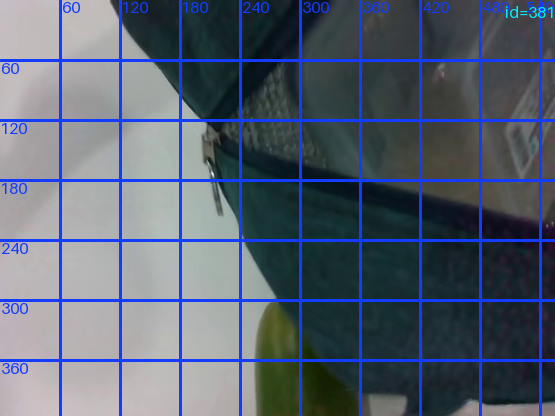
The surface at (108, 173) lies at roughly 30.9 centimeters from the camera.
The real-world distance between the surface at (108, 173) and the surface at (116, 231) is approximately 3.6 centimeters.
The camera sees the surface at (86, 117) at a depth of 31.4 centimeters.
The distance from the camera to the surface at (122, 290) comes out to 29.2 centimeters.
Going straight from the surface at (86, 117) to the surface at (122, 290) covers 10.6 centimeters.
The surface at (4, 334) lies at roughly 29.4 centimeters from the camera.
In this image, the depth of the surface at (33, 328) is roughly 29.3 centimeters.
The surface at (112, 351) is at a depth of 28.4 centimeters.
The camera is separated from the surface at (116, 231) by 30.1 centimeters.
